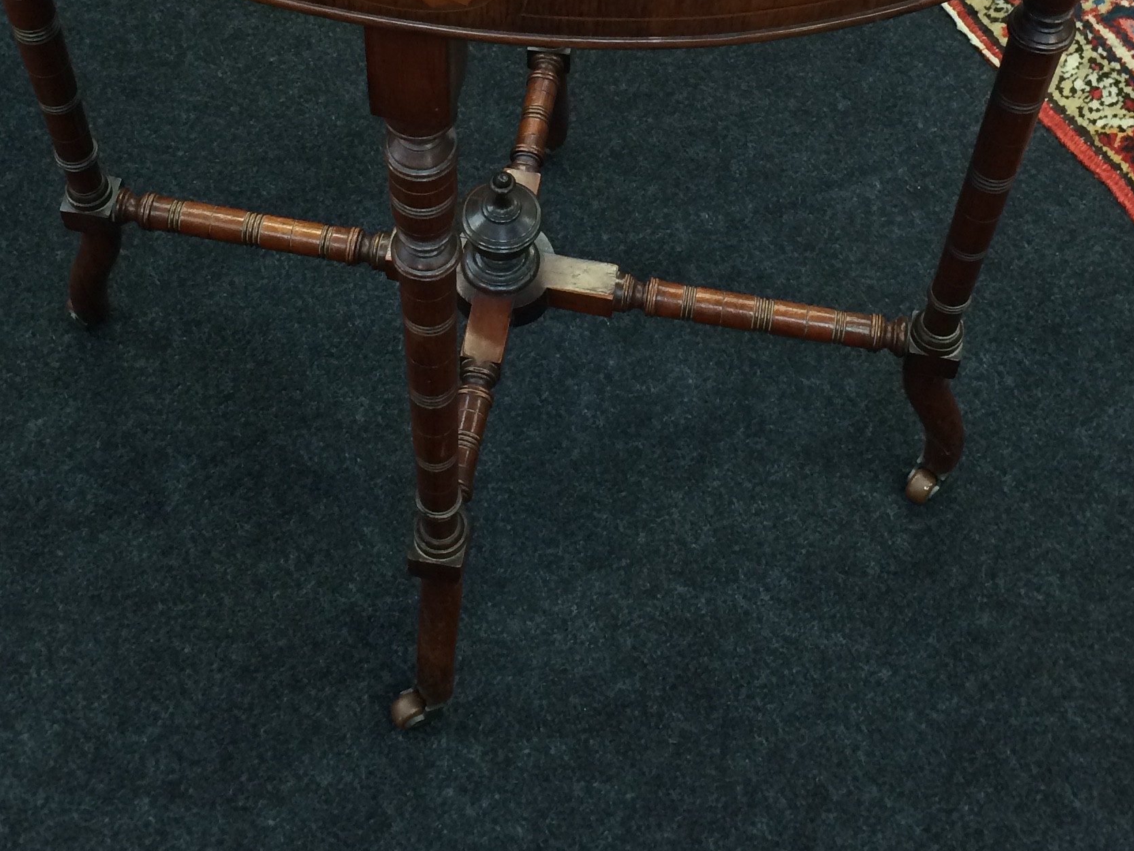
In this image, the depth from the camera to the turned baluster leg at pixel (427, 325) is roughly 1.56 meters.
